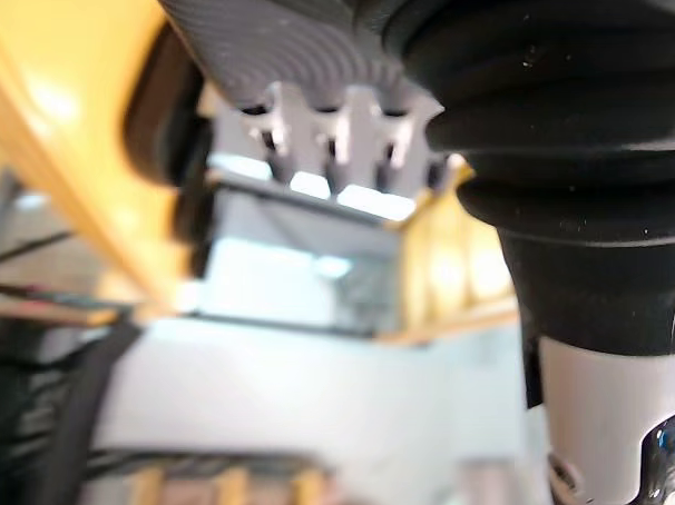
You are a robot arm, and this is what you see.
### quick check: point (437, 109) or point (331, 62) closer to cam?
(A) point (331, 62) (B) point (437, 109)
A

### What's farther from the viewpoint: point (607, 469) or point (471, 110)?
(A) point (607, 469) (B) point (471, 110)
A

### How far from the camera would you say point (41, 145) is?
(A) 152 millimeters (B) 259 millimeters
B

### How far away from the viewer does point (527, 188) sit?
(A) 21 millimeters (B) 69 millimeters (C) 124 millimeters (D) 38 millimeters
B

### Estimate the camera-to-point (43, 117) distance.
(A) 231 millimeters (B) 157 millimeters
A

